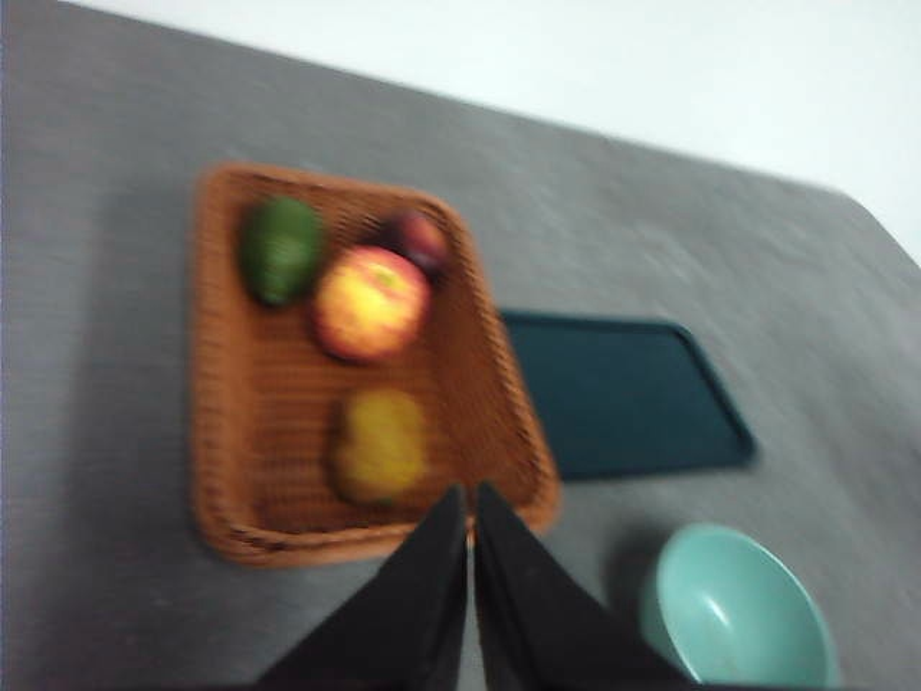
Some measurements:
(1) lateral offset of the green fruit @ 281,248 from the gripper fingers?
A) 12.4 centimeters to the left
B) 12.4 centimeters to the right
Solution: A)
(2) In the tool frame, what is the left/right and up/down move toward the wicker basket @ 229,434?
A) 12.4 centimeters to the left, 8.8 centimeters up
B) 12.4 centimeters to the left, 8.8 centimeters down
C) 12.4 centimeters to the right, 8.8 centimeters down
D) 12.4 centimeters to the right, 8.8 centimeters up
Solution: B)
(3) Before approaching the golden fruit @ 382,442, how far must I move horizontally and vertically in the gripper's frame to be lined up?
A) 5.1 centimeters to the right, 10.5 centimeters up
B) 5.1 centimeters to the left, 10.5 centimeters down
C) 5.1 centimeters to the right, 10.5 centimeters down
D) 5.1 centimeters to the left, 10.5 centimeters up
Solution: B)
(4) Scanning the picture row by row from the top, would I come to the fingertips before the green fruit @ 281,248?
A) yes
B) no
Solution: B)
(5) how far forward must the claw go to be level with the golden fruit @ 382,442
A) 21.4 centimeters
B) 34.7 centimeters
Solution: A)
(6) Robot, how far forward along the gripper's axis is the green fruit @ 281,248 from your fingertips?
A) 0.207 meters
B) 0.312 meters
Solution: B)
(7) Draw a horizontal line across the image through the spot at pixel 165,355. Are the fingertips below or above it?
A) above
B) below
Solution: B)
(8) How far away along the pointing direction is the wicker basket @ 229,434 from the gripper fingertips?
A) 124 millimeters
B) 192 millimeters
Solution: B)
